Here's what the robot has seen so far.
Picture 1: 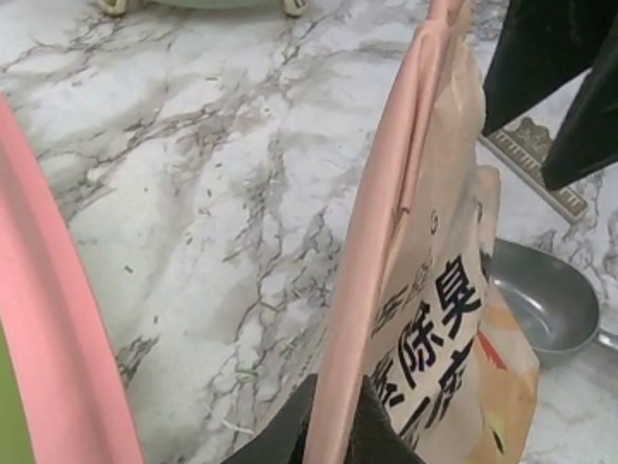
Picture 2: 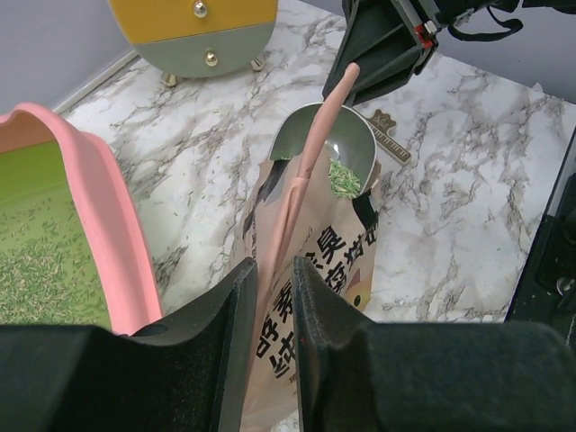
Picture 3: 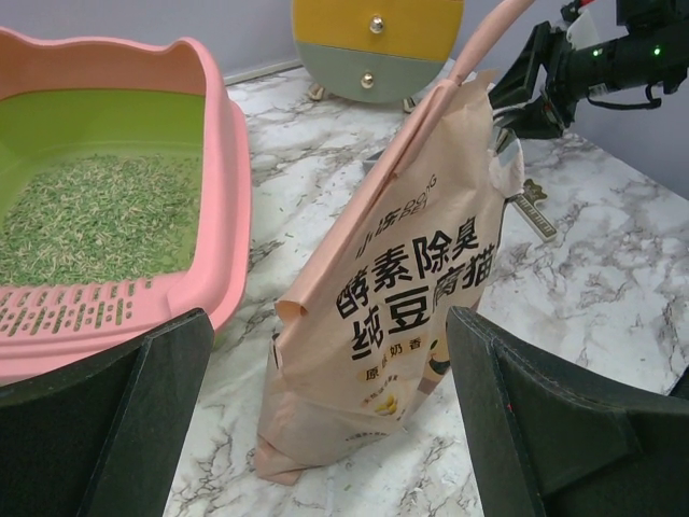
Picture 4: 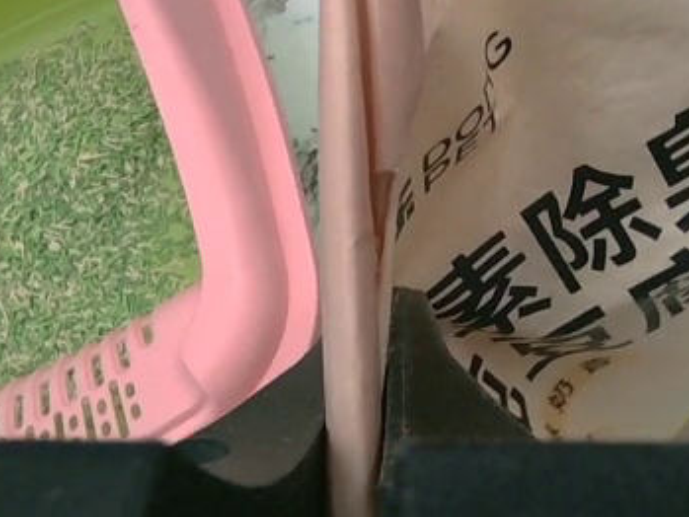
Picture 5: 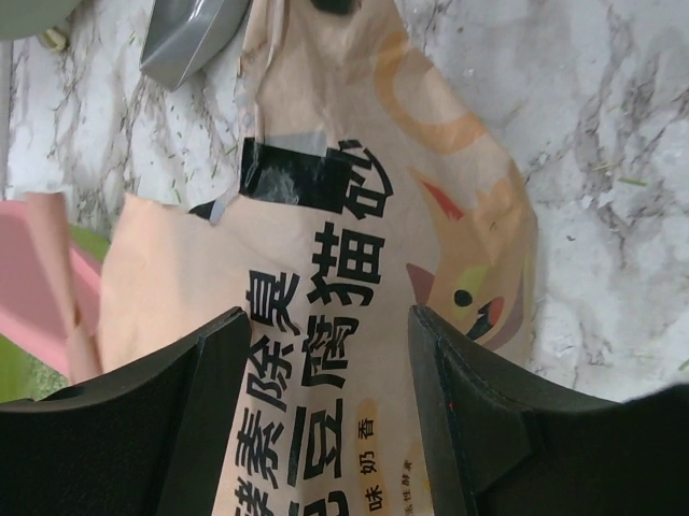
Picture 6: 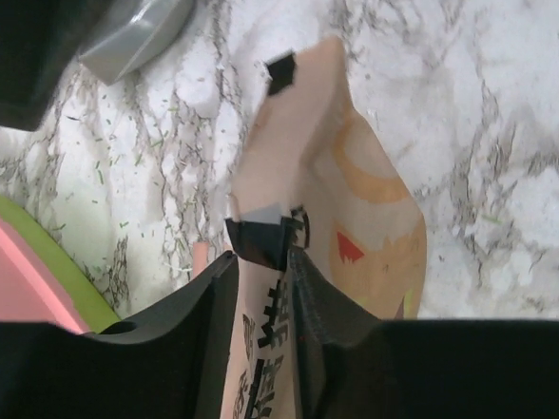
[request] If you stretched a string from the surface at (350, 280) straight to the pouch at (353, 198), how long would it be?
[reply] From the surface at (350, 280) to the pouch at (353, 198) it is 1.7 inches.
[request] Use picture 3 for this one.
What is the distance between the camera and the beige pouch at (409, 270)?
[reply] By my estimate, the beige pouch at (409, 270) is 8.9 inches from the camera.
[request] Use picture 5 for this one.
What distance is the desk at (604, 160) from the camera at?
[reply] The camera sees the desk at (604, 160) at a depth of 10.1 inches.
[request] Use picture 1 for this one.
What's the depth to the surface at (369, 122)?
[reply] Along the camera's viewing axis, the surface at (369, 122) is 21.9 inches out.
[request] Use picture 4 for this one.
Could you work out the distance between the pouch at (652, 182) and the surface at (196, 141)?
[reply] The distance of the pouch at (652, 182) from the surface at (196, 141) is about 7.9 inches.
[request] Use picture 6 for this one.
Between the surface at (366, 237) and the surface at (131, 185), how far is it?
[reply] The segment joining the surface at (131, 185) and the surface at (366, 237) has a length of 10.4 inches.
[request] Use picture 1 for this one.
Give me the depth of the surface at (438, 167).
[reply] From the lens, the surface at (438, 167) is about 6.3 inches away.
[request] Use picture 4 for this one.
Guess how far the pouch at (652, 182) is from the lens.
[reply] From where the picture was taken, the pouch at (652, 182) is about 6.1 inches away.
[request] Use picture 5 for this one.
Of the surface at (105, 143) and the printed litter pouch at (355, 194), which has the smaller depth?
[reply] Checking the surface at (105, 143) against the printed litter pouch at (355, 194), the one with less depth is the printed litter pouch at (355, 194).
